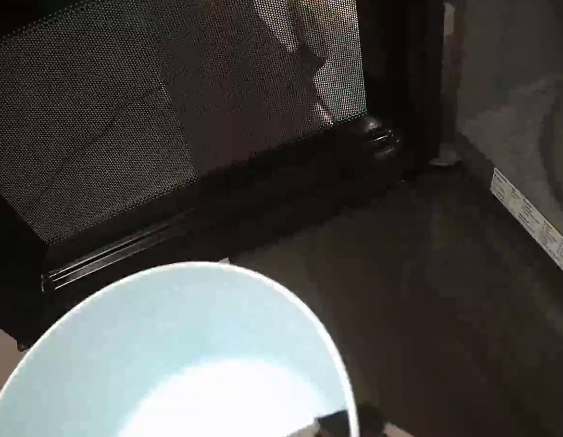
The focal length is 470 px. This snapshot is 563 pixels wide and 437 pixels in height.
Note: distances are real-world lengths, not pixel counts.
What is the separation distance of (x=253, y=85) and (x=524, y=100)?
0.255 metres

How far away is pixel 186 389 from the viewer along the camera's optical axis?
6.32 inches

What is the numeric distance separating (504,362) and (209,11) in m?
0.306

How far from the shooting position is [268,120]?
1.219ft

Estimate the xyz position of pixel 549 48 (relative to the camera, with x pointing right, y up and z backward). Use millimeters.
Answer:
(237, 160, -400)

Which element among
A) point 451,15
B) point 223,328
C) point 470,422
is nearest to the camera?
point 223,328

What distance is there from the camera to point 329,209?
0.433m

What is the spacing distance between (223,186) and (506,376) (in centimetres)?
26.4

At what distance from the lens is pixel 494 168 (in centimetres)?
38.3

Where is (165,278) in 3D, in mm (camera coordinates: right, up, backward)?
(-35, -17, -143)

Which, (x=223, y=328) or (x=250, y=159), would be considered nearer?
(x=223, y=328)

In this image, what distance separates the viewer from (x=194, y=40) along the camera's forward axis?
31.2cm

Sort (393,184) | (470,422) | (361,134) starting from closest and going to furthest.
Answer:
(470,422) < (361,134) < (393,184)

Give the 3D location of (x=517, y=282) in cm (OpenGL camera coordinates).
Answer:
(18.6, -4.6, -34.6)

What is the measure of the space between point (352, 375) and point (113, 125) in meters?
0.240

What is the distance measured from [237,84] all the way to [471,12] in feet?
0.600

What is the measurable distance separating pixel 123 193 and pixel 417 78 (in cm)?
24.6

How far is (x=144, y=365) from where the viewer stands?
159 mm

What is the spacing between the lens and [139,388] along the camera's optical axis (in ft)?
0.528

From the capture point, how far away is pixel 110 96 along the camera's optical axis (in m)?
0.317

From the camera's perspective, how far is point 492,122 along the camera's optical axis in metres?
0.412
